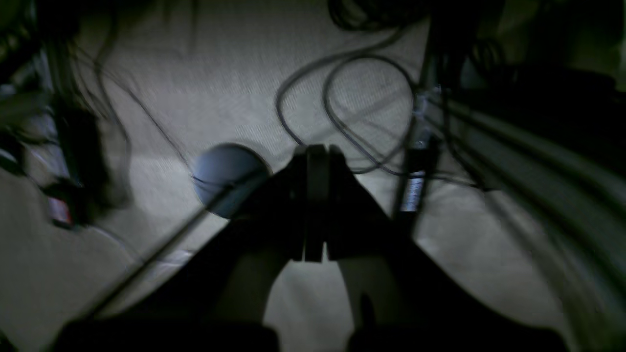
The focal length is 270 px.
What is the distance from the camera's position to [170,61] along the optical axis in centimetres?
24.6

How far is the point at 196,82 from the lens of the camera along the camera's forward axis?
250 mm

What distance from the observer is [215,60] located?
23.9 centimetres

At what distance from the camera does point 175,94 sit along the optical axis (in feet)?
0.84

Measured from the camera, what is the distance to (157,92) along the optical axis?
10.23 inches

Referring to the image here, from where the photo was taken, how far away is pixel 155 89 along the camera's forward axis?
259 millimetres

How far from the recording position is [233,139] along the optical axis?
266mm

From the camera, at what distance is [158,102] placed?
0.866ft

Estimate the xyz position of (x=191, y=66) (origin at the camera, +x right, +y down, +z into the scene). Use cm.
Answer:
(-11.7, -10.4, 24.5)

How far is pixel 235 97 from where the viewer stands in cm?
25.0

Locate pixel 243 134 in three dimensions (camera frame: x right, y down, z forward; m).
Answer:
(-0.073, -0.044, 0.262)

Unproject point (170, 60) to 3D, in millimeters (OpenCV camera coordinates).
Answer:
(-137, -110, 245)
